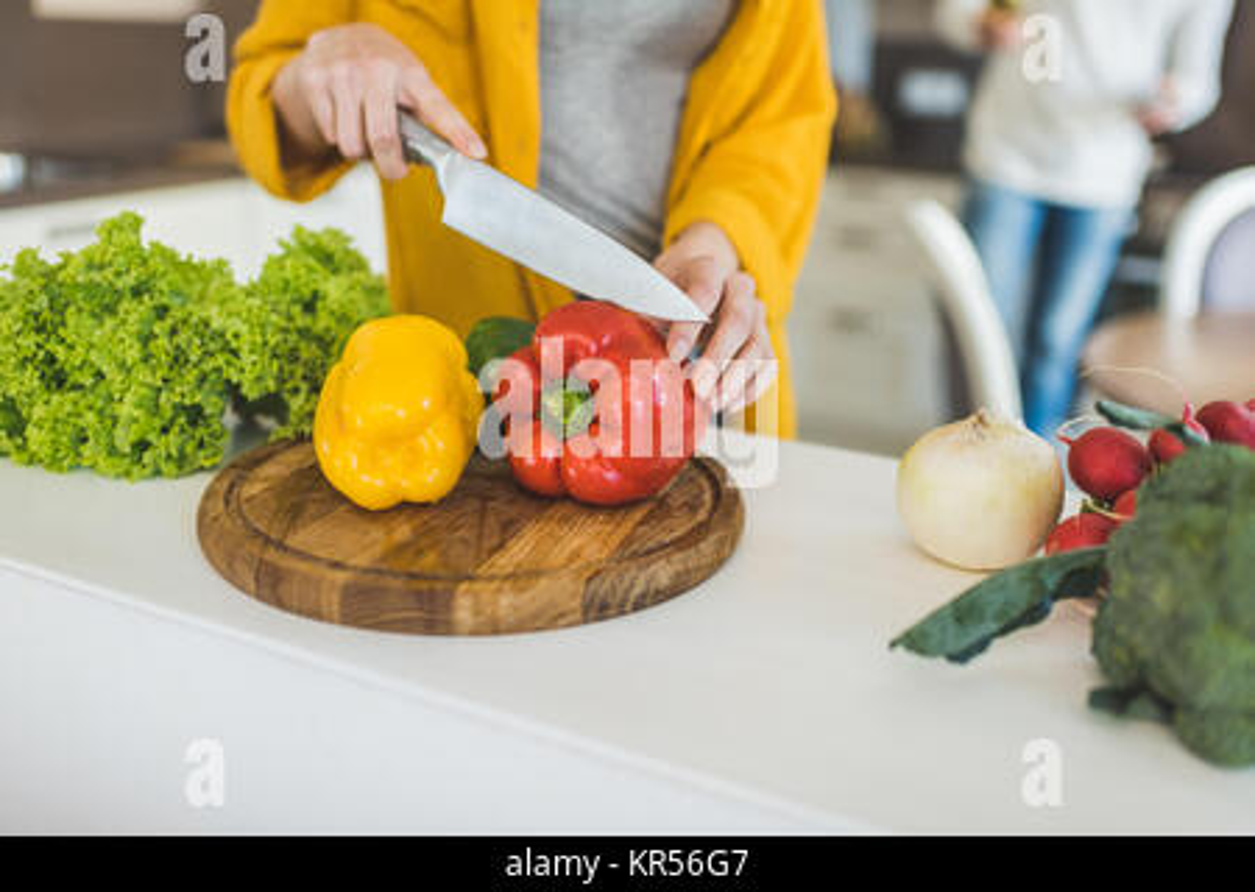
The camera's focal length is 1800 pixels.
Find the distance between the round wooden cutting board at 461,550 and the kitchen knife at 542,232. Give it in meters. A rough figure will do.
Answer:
0.17
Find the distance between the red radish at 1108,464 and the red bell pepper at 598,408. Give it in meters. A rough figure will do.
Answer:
0.26
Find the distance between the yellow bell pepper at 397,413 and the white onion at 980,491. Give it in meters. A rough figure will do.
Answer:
0.30
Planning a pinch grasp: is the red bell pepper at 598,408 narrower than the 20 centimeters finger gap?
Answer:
yes
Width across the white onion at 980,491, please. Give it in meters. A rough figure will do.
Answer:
0.08
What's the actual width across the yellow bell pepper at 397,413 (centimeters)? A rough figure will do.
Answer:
8
